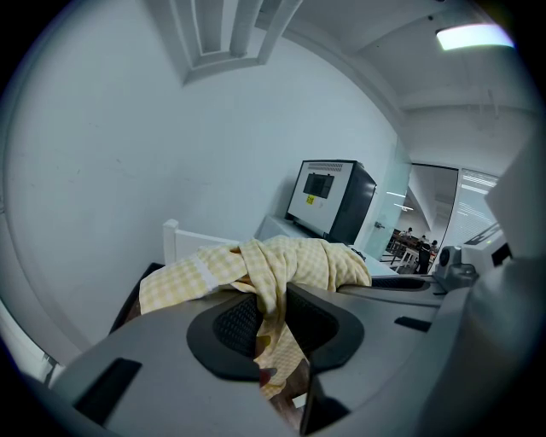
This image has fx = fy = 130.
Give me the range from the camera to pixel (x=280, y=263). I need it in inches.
3.9
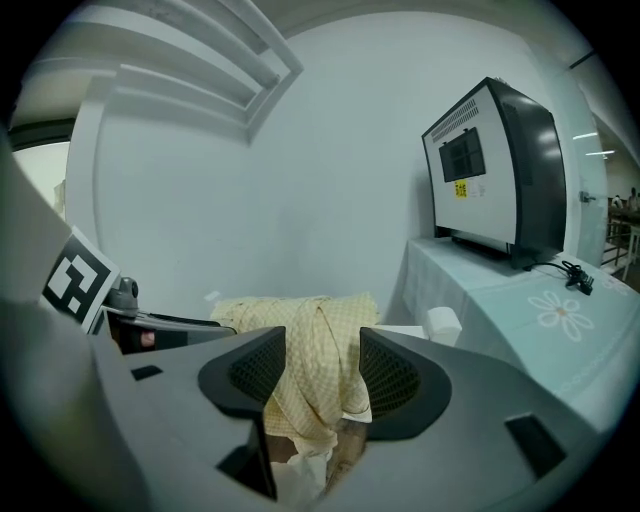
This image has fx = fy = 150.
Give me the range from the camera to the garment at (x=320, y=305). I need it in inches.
6.2
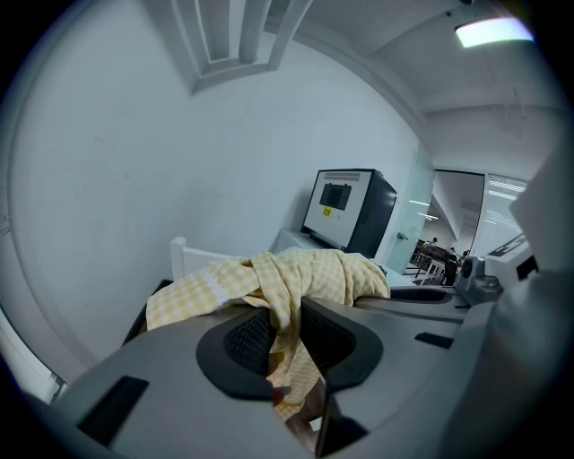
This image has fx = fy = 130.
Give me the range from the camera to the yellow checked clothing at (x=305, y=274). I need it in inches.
4.0
